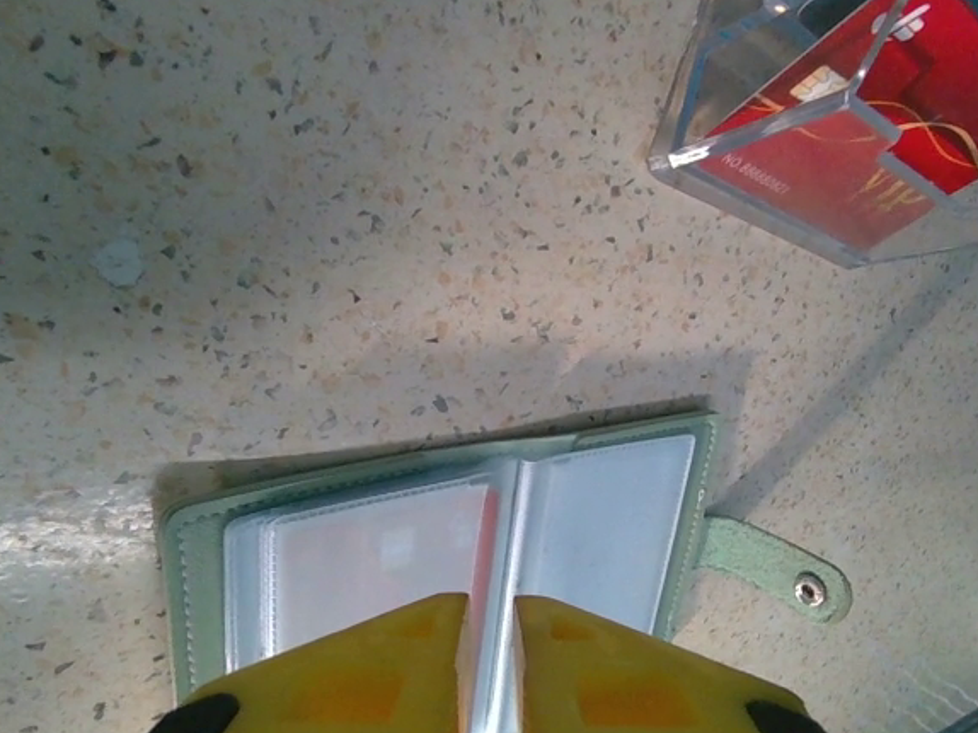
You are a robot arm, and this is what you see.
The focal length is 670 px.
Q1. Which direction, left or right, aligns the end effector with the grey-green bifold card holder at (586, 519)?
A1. Right

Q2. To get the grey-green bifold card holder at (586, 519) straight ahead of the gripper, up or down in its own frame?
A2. Down

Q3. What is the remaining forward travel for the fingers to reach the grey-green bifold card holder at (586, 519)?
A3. 8.1 centimetres

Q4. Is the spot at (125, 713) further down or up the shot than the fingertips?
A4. Down

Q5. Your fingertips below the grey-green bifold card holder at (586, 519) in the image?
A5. Yes

